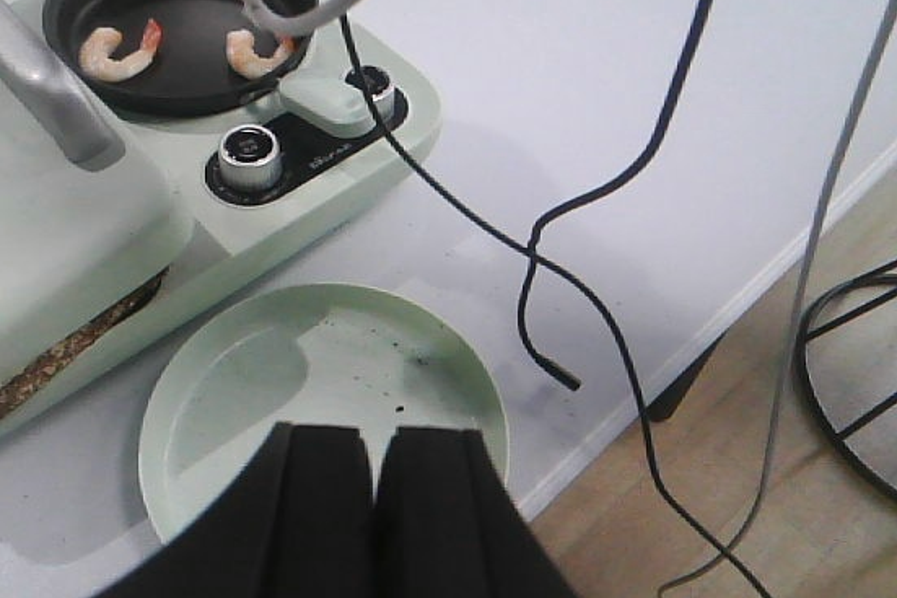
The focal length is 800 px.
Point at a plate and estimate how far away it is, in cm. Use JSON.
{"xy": [354, 356], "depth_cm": 44.7}
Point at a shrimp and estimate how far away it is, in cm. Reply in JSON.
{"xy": [105, 41], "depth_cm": 50.0}
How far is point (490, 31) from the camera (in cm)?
61.6
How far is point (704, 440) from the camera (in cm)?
133.8
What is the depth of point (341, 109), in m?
0.419
